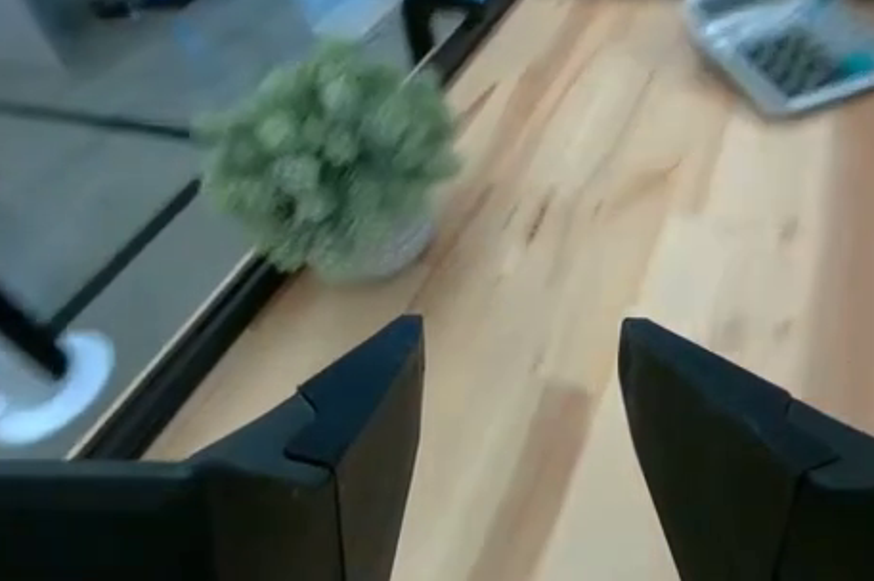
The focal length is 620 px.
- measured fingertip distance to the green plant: 0.247 metres
